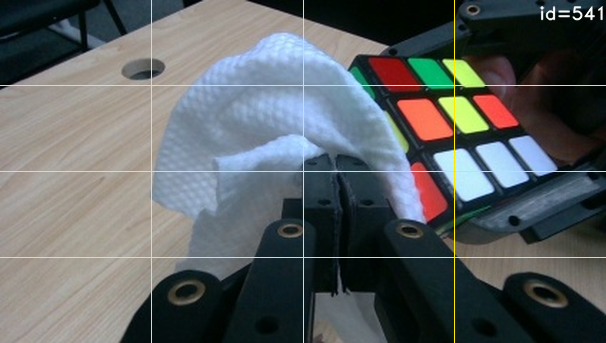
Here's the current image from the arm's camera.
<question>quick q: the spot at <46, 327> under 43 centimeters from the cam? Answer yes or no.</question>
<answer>yes</answer>
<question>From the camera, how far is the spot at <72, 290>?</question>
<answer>20.5 centimeters</answer>
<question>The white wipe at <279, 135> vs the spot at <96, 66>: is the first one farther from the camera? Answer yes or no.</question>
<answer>no</answer>
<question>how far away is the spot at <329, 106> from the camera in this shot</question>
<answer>9.3 centimeters</answer>
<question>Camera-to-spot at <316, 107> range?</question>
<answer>9.5 centimeters</answer>
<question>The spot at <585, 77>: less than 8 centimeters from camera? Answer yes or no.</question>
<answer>no</answer>
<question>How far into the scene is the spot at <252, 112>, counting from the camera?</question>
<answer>9.9 centimeters</answer>
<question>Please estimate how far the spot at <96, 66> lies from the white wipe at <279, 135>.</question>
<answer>38.6 centimeters</answer>
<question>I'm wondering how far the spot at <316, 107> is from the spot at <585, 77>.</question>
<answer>13.1 centimeters</answer>
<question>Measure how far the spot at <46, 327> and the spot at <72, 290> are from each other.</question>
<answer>2.3 centimeters</answer>
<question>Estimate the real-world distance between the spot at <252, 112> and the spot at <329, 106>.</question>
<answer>2.5 centimeters</answer>
